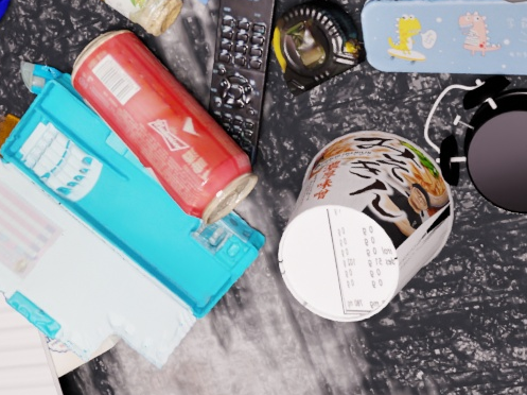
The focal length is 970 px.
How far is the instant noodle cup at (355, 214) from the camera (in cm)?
72.5
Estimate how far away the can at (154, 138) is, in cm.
77.9
